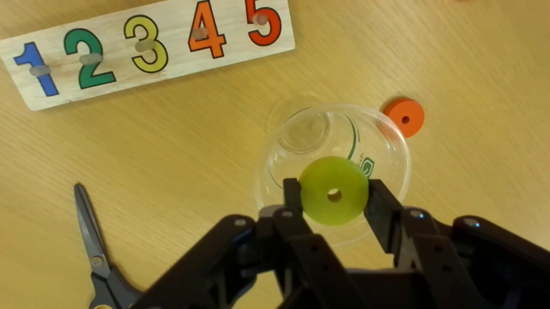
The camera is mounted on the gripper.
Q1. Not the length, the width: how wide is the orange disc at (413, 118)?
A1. 0.027 m

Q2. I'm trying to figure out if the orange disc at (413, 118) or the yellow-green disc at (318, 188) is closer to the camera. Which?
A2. The yellow-green disc

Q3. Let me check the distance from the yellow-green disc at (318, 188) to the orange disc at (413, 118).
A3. 0.165 m

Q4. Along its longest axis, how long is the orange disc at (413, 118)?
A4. 0.038 m

